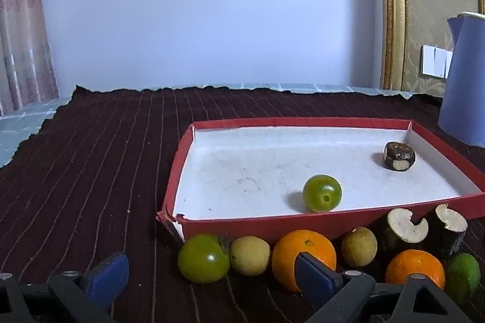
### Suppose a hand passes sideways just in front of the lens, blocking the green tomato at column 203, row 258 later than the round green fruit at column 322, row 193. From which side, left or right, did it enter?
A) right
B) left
A

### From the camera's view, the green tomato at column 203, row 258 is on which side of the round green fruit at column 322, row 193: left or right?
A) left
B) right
A

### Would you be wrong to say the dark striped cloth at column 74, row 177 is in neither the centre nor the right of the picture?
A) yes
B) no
B

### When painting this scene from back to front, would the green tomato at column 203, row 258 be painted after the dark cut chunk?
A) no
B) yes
B

